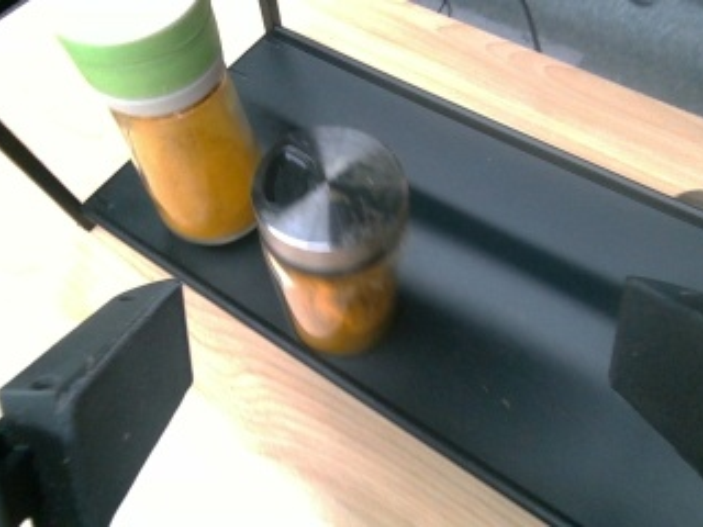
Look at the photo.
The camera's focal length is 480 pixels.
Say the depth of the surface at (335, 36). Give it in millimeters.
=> 423 mm.
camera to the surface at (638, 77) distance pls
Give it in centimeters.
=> 143.7 cm.
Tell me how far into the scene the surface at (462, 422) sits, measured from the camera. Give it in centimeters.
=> 25.8 cm.
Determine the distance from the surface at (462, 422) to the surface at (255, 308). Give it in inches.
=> 5.4 in.
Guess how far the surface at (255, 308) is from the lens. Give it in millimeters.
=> 293 mm.
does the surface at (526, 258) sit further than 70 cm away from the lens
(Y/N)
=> N.
